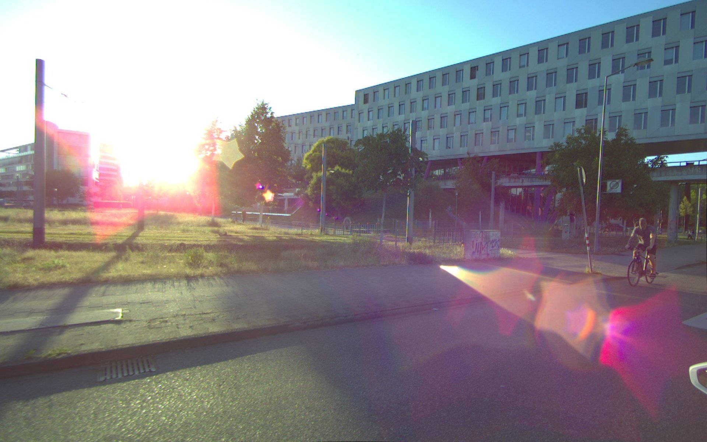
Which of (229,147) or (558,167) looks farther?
(229,147)

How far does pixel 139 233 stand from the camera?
17334mm

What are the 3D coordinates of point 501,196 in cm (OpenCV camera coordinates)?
(1632, -293, 4070)

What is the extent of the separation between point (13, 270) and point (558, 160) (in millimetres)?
27595

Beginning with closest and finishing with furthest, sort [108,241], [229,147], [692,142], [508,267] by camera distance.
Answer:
[508,267] < [108,241] < [229,147] < [692,142]

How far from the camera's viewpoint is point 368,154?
13.5m

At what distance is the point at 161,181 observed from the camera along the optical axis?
77.4 meters

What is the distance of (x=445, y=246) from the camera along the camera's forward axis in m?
16.4

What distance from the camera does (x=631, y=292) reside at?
8.26 metres

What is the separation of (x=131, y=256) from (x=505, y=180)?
46.6 meters

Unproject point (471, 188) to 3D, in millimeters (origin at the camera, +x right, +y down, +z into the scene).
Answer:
(12441, -3614, 39010)

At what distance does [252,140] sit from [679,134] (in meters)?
50.9

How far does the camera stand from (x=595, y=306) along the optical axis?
264 inches

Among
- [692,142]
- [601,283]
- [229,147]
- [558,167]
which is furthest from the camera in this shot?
[692,142]

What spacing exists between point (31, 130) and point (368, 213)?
3216 cm

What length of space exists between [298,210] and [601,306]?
49560 mm

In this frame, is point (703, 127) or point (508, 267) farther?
point (703, 127)

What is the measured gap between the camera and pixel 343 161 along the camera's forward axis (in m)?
61.1

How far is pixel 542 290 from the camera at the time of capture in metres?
8.28

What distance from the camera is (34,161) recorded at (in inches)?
511

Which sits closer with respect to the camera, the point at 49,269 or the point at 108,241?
the point at 49,269

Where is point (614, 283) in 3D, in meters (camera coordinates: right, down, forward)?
(6.81, 1.50, 9.58)

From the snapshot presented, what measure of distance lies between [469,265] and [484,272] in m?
1.23
